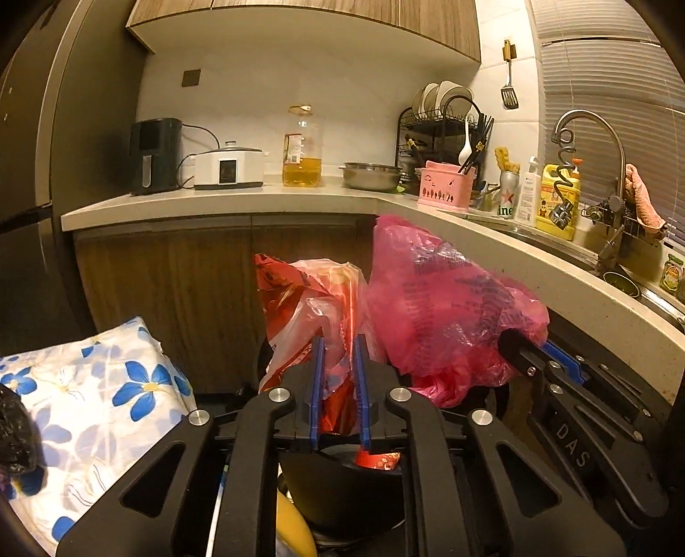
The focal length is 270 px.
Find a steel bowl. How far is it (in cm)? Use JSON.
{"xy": [371, 176], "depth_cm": 102.6}
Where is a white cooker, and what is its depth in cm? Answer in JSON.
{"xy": [228, 168], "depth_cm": 78.2}
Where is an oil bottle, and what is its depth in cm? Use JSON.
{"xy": [302, 148], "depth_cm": 92.5}
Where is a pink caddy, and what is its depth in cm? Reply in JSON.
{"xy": [448, 184], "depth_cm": 66.9}
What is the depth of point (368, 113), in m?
1.133
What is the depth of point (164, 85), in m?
0.777
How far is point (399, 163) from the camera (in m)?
1.255
